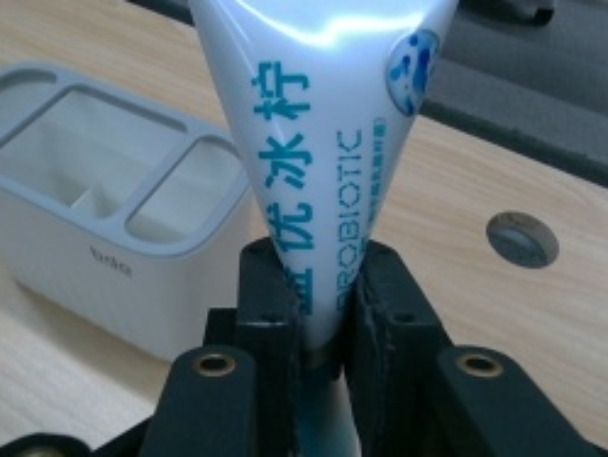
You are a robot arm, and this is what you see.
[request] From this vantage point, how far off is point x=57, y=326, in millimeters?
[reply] 295 millimeters
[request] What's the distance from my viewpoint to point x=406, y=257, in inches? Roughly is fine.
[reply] 14 inches
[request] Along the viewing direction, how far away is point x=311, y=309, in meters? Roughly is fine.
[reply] 0.09 meters
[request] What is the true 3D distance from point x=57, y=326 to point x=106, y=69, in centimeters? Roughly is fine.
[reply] 25 centimeters
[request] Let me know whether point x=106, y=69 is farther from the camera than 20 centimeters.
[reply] Yes
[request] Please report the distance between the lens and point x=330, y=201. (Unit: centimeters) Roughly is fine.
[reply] 8 centimeters
